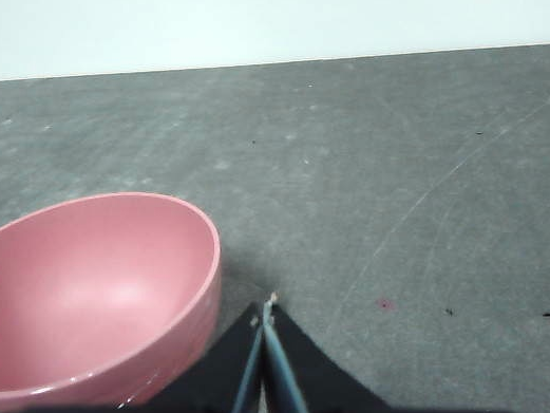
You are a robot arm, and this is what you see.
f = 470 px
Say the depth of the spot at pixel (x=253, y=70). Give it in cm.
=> 75.1 cm.
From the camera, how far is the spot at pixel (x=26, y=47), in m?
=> 0.809 m.
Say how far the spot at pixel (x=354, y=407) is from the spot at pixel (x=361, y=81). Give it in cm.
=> 61.8 cm.
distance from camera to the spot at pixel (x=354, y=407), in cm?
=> 7.6 cm.
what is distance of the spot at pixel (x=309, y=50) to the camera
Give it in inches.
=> 29.7 in.
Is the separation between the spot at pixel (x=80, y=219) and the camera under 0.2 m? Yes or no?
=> No.
